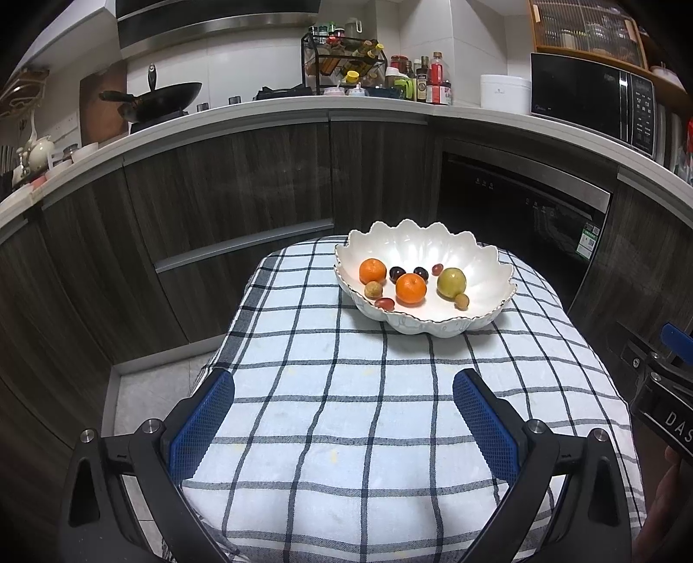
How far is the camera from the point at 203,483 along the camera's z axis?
183 millimetres

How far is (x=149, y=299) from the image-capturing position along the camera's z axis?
27.49 inches

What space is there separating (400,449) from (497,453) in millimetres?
187

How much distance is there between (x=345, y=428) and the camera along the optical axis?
24.7 cm

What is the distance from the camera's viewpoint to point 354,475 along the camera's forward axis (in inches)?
7.99

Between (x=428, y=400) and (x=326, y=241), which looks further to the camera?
(x=326, y=241)

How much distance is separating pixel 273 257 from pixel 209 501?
44.8cm

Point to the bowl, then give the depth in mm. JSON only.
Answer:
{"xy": [485, 260], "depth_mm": 421}

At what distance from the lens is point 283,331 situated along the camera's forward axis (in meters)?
0.36

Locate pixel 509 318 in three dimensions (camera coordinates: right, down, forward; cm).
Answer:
(26.4, 3.8, 36.5)

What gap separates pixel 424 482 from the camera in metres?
0.19

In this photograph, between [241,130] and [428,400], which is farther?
[241,130]

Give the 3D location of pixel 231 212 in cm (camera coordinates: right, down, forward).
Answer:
(-32.1, -23.5, 68.6)

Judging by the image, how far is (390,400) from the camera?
27.4cm

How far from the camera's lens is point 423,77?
2.486 ft

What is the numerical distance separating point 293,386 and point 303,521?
15.6 centimetres

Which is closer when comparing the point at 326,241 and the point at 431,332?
the point at 431,332

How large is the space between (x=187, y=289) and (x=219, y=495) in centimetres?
71.4
